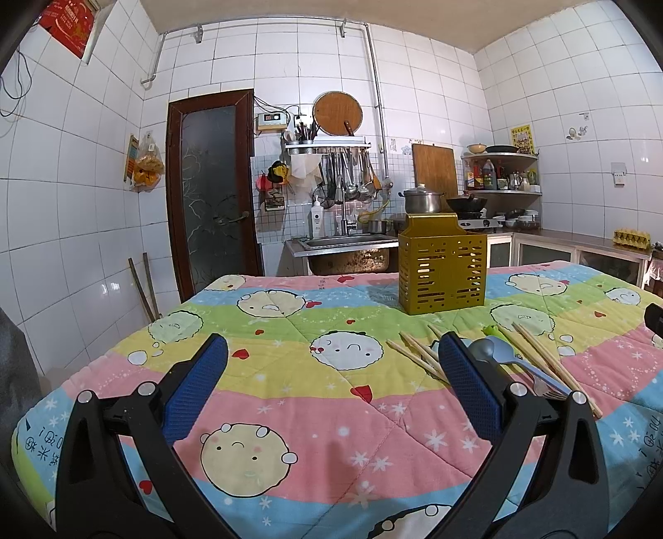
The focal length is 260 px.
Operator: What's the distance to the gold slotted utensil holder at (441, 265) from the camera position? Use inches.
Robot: 15.5 inches
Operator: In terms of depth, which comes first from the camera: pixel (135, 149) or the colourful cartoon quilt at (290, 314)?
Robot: the colourful cartoon quilt at (290, 314)
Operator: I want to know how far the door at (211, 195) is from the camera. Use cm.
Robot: 156.8 centimetres
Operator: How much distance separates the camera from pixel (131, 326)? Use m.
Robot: 1.203 metres
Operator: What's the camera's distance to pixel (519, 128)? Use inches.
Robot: 64.8 inches
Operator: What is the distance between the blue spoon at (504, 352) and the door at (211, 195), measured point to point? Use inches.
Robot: 69.6 inches
